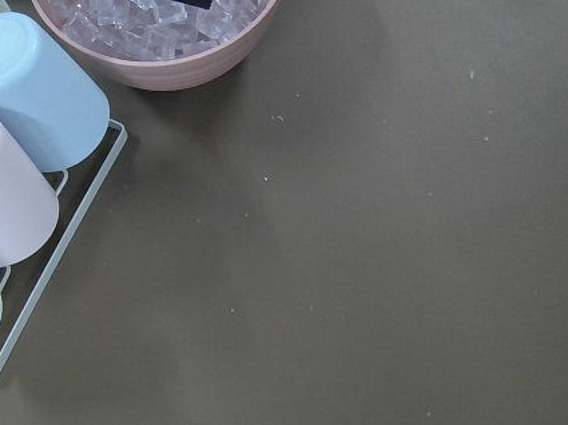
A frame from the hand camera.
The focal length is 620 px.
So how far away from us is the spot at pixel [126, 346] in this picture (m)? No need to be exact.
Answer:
The depth of the spot at pixel [126, 346] is 0.45 meters.
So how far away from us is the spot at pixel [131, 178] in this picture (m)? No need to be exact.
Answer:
The depth of the spot at pixel [131, 178] is 0.50 meters.
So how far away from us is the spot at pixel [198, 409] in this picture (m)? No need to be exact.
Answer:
The depth of the spot at pixel [198, 409] is 0.44 meters.
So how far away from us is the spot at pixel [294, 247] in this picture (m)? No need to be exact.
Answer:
The depth of the spot at pixel [294, 247] is 0.48 meters.
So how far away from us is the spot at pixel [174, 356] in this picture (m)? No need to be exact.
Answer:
The depth of the spot at pixel [174, 356] is 0.45 meters.
